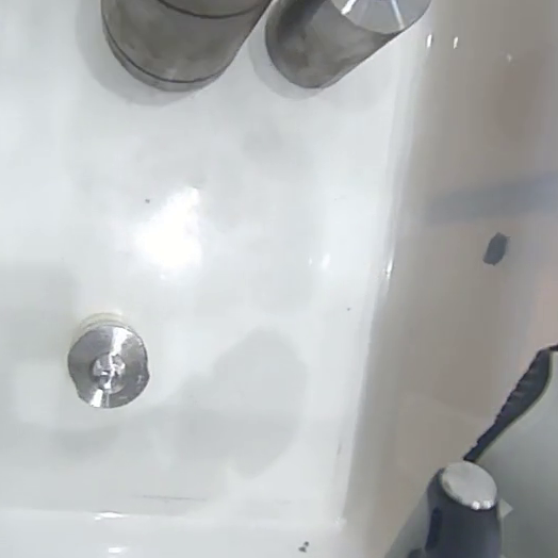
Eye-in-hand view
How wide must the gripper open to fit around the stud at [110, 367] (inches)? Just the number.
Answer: 0.9
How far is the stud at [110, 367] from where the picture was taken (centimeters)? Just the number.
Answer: 15.0
